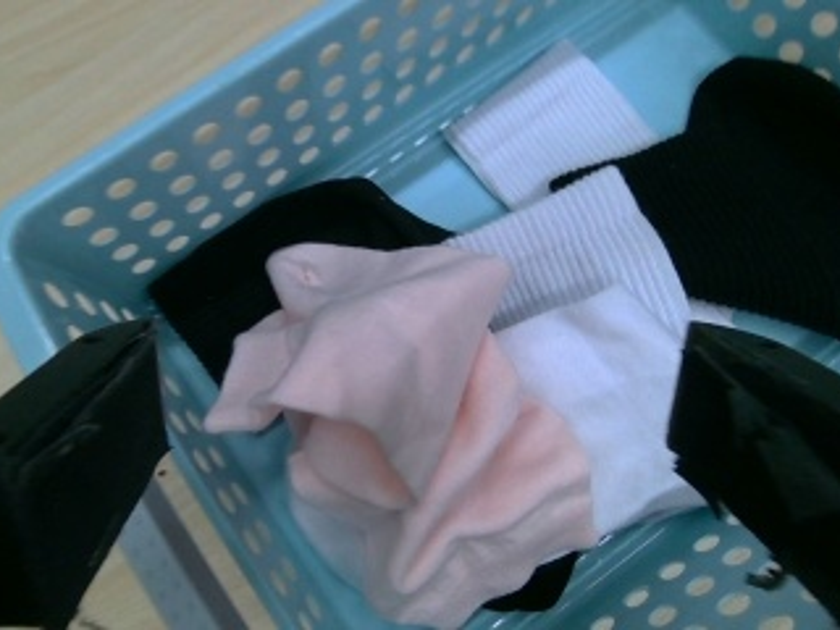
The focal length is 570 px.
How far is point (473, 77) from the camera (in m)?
0.24
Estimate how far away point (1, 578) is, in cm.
6.2
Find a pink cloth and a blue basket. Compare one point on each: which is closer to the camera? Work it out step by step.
Pink cloth: at (439, 465), depth ≈ 16.4 cm
Blue basket: at (332, 106), depth ≈ 20.1 cm
Depths: 16.4 < 20.1
Closer to the camera: pink cloth
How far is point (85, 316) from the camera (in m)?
0.17
